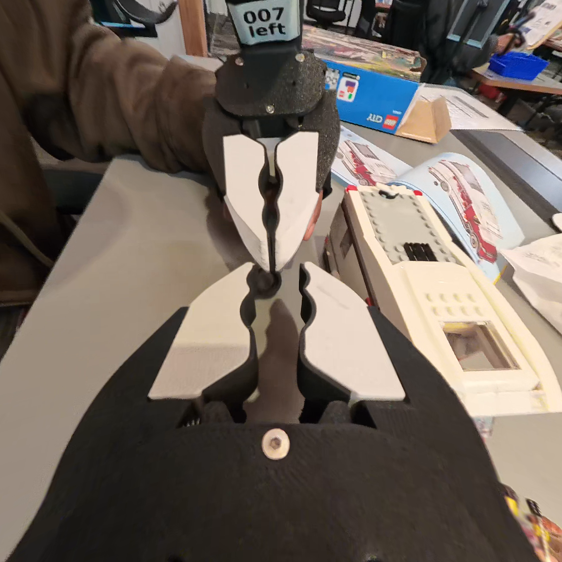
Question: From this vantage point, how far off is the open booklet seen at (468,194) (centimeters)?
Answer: 26.7 centimeters

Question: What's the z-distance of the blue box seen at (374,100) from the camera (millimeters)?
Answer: 394 millimeters

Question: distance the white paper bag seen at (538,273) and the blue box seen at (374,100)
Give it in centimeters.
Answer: 35.1 centimeters

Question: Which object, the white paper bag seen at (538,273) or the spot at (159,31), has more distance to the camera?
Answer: the spot at (159,31)

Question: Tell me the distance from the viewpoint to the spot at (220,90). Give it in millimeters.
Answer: 156 millimeters

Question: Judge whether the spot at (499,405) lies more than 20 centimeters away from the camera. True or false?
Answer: false

